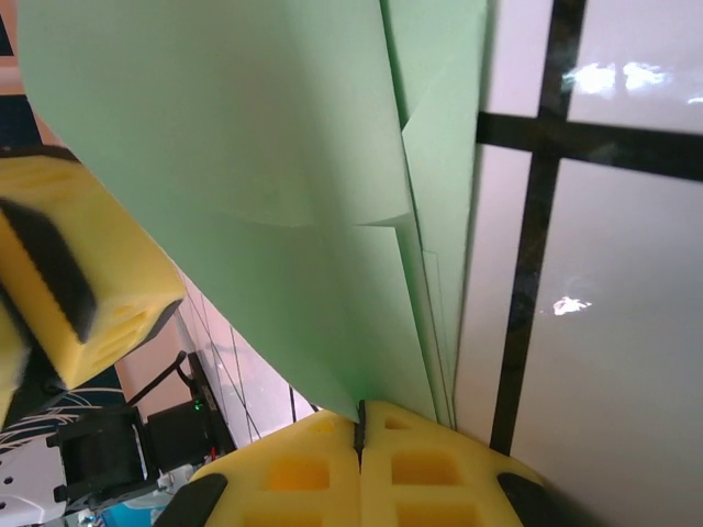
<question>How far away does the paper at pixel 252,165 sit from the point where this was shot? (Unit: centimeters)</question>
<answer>7.0 centimeters.</answer>
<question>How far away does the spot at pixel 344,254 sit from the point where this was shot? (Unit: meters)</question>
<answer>0.078 meters.</answer>
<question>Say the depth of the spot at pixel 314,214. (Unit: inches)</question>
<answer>3.0 inches.</answer>
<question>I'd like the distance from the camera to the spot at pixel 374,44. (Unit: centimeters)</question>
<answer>6.3 centimeters.</answer>
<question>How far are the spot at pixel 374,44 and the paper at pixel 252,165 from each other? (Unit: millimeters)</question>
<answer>26 millimeters.</answer>
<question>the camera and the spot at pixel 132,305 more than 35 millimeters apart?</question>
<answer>Yes.</answer>
